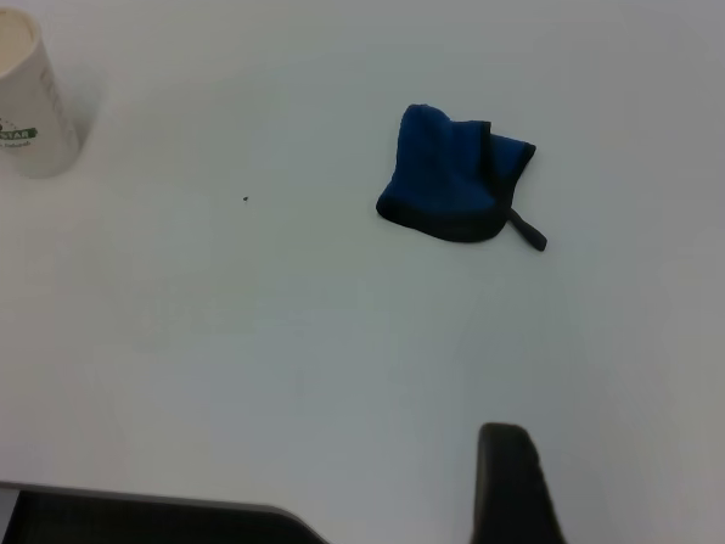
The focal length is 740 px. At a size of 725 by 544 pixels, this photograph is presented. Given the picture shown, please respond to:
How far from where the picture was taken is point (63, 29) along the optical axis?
2.420 ft

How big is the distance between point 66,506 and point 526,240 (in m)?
0.371

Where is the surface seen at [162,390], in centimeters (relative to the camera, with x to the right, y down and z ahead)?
(-14.0, 8.3, 51.9)

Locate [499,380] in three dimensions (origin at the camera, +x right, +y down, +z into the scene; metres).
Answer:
(0.093, 0.074, 0.507)

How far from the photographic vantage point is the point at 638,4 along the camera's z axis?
70.5 cm

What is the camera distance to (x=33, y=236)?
1.966ft

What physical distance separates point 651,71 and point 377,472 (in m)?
0.430

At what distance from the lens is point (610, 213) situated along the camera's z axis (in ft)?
1.891

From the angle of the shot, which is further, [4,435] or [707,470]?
[4,435]

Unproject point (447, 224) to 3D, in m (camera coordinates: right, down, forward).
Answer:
(0.065, -0.037, 0.571)

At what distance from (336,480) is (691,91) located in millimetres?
445

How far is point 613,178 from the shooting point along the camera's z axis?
595 mm

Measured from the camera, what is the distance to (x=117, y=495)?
48.1 cm

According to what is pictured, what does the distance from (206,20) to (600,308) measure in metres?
0.469

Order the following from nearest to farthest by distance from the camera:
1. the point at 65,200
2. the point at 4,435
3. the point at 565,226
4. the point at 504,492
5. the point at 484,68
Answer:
the point at 504,492
the point at 4,435
the point at 565,226
the point at 65,200
the point at 484,68

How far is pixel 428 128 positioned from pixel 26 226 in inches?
13.30

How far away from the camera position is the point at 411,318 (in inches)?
21.14

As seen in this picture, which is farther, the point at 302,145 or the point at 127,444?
the point at 302,145

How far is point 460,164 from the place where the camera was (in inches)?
23.40

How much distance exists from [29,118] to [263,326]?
24.1 cm

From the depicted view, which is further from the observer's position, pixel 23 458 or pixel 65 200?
pixel 65 200

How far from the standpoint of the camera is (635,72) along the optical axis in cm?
65.7

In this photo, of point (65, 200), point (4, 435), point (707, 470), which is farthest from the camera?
point (65, 200)
